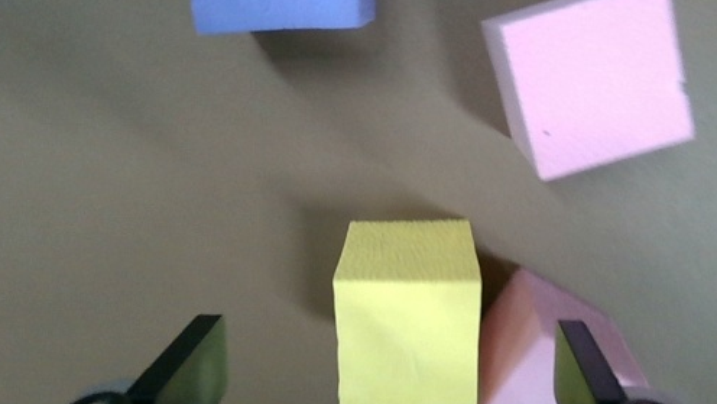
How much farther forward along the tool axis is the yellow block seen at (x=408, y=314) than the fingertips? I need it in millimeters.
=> 62
